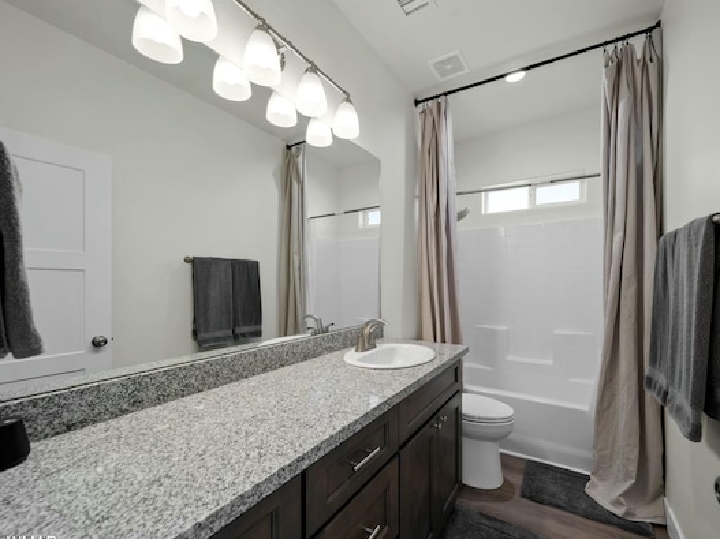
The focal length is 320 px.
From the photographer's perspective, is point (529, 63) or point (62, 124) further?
point (529, 63)

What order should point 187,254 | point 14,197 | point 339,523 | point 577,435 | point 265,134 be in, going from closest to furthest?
point 14,197, point 339,523, point 187,254, point 265,134, point 577,435

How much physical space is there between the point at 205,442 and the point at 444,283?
168 cm

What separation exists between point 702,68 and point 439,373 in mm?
1507

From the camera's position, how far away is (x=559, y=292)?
8.16 ft

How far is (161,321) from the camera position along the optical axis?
3.35ft

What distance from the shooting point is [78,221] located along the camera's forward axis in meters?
0.86

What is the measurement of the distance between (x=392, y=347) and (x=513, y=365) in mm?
1540

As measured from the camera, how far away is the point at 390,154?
6.89ft

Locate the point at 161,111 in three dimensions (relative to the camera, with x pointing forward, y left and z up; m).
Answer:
(1.02, 0.59, 0.47)

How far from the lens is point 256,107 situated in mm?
1312

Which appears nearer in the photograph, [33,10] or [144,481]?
[144,481]

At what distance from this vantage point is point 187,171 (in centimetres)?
108

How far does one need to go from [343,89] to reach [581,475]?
264cm

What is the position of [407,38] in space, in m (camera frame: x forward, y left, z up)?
(1.82, -0.28, 1.30)

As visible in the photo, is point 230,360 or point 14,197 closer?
point 14,197

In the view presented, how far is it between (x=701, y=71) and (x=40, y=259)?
83.6 inches

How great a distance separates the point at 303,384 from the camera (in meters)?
1.12

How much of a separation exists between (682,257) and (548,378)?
1.82 meters

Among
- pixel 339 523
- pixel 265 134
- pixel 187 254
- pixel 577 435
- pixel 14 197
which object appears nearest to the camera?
pixel 14 197

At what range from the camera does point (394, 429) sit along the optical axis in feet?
3.36

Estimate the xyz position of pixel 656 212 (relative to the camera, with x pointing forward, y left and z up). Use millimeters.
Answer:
(1511, -1513, 290)

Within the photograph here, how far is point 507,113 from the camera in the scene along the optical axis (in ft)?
8.13
